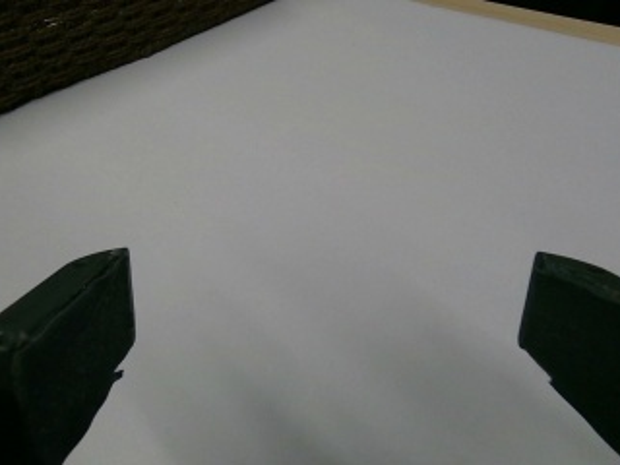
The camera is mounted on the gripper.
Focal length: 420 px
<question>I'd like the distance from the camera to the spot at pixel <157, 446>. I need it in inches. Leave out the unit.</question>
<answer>6.2</answer>
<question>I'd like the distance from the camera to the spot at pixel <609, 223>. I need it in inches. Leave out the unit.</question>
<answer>8.9</answer>
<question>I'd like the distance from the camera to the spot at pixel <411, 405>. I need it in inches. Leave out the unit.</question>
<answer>6.6</answer>
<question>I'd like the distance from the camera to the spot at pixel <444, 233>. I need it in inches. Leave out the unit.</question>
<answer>8.9</answer>
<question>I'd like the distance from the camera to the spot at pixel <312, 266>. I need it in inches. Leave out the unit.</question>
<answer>8.4</answer>
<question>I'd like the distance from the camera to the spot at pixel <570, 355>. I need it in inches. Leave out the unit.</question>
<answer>3.2</answer>
